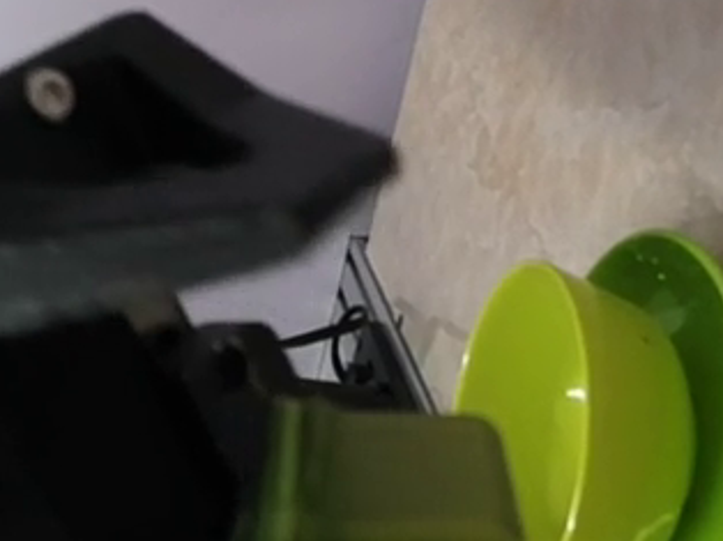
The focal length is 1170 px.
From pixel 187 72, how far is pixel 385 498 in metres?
0.07

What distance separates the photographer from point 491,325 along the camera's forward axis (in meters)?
0.41

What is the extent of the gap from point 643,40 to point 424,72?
0.30m

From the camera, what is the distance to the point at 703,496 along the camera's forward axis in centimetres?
33.9

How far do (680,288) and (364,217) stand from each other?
0.49 m

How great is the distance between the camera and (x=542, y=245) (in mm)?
509

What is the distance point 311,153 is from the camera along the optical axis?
11.4 cm

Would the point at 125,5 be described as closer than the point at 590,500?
No

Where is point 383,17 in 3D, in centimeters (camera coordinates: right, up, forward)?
(1.5, 17.5, 80.0)

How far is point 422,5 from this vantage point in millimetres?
805

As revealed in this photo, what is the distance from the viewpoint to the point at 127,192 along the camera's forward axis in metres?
0.12

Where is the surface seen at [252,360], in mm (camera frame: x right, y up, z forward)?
(-18, -15, 190)

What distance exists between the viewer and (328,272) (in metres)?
0.88

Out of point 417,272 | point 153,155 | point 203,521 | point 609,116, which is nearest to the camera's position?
point 153,155

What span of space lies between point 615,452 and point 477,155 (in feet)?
1.03

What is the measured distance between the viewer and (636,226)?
16.64 inches

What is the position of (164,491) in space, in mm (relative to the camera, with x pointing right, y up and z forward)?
(-31, -35, 183)

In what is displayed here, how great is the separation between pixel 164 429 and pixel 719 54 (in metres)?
0.27

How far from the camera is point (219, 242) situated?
0.353 ft

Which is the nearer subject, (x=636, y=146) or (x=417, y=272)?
(x=636, y=146)

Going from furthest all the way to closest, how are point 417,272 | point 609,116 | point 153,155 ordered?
point 417,272, point 609,116, point 153,155

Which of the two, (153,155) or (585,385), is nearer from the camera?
(153,155)

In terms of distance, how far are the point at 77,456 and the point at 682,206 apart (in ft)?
0.89
